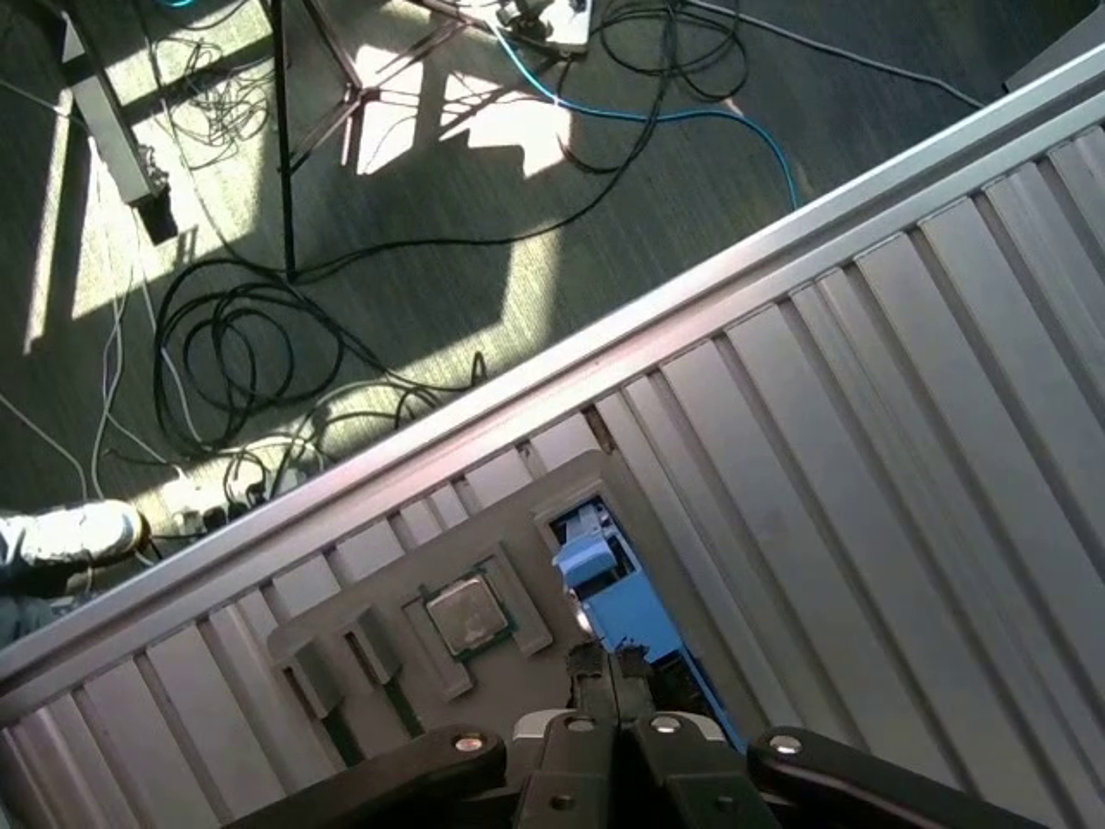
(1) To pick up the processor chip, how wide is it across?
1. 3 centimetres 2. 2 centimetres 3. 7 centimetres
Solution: 1
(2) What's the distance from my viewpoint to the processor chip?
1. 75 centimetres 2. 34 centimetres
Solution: 2
